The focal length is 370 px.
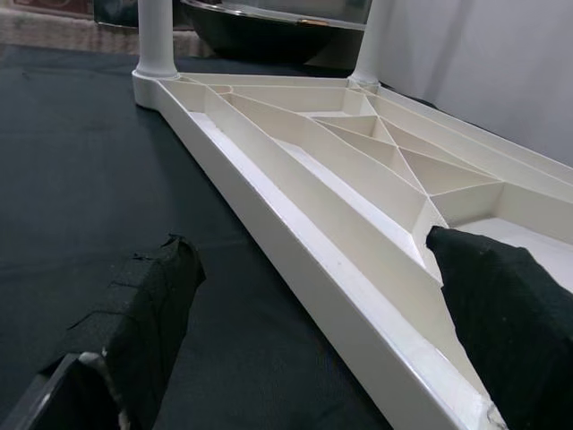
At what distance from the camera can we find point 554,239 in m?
0.28

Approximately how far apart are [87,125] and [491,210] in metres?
0.36

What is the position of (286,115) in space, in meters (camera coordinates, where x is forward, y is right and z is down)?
(0.352, -0.004, -0.098)

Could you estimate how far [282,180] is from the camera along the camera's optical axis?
0.25 m

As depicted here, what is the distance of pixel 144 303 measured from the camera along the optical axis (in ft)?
0.23

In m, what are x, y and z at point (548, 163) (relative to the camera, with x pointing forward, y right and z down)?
(0.347, 0.246, -0.051)

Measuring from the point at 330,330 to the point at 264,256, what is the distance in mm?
72

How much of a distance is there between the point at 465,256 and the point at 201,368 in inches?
4.59

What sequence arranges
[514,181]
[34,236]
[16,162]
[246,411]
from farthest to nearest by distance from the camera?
[514,181], [16,162], [34,236], [246,411]

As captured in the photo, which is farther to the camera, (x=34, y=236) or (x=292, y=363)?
(x=34, y=236)

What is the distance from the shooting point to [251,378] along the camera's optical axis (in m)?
0.15

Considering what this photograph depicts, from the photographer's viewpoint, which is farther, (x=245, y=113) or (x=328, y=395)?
(x=245, y=113)

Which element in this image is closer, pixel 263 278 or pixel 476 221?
pixel 263 278

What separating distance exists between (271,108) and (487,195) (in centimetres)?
20.5

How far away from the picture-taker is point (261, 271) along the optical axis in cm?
20.8

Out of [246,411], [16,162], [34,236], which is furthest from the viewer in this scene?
[16,162]

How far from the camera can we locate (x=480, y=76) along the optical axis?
604 millimetres

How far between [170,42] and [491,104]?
19.53 inches

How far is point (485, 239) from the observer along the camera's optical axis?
0.277 feet

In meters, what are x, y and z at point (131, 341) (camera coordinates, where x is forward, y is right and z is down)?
(0.065, -0.028, 0.022)

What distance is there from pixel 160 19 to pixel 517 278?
42.0cm

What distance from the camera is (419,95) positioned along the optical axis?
0.71 m

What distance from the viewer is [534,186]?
33.4 cm
